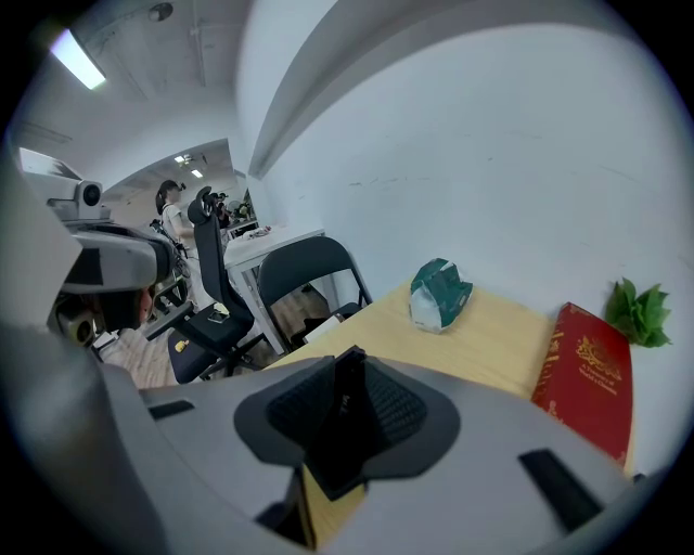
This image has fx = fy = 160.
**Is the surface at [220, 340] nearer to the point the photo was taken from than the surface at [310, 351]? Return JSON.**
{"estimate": false}

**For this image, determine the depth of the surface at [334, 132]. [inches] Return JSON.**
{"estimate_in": 21.5}

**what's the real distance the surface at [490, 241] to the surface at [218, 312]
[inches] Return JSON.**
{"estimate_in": 55.0}

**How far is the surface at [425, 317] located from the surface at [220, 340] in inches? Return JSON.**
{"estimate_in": 40.1}

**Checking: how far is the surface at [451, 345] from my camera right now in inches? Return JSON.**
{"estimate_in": 9.8}

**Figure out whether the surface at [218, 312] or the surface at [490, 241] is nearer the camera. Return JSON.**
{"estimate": "surface at [490, 241]"}

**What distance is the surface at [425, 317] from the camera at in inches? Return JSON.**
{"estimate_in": 10.5}

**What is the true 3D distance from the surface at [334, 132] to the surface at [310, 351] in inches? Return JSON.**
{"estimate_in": 30.7}

